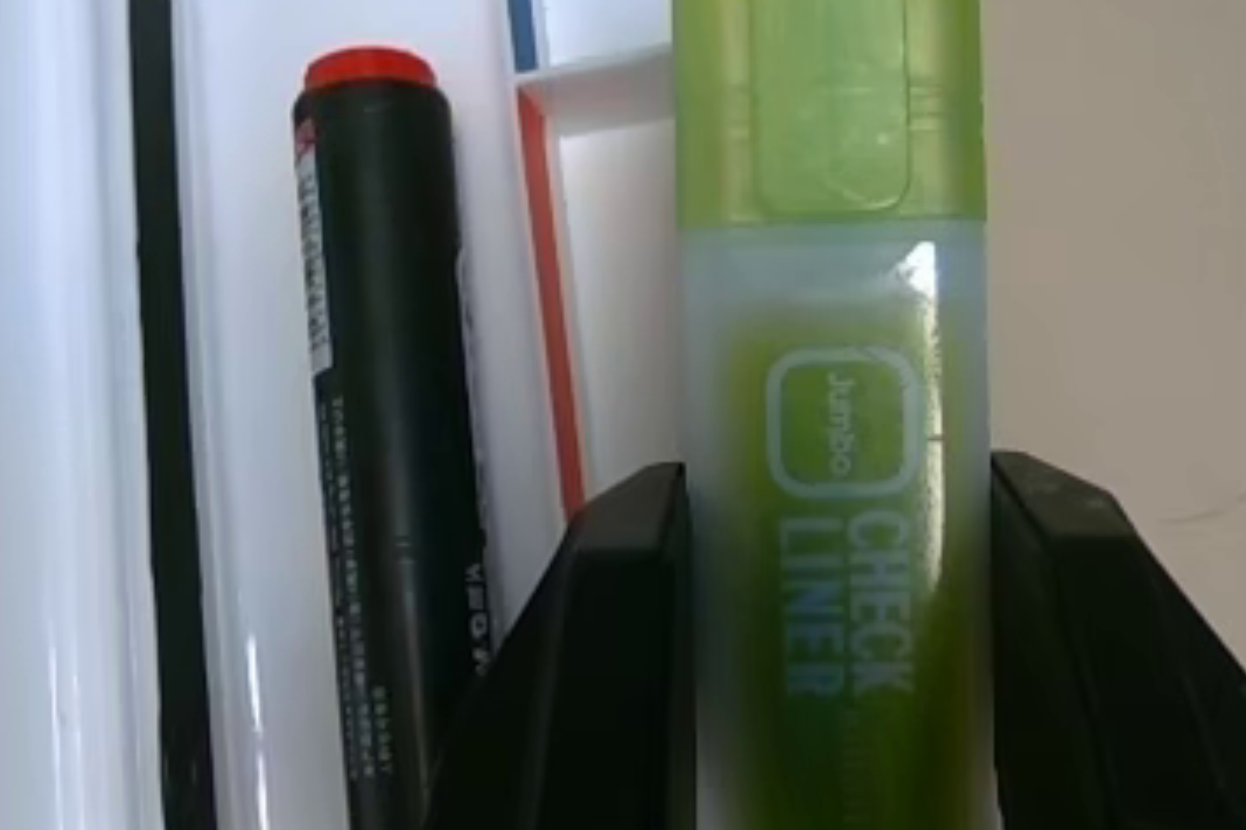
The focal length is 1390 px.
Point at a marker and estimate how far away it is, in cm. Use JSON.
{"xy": [376, 190], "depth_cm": 15.6}
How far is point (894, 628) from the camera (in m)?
0.11
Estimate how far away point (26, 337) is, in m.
0.15
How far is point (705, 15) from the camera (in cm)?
11.2
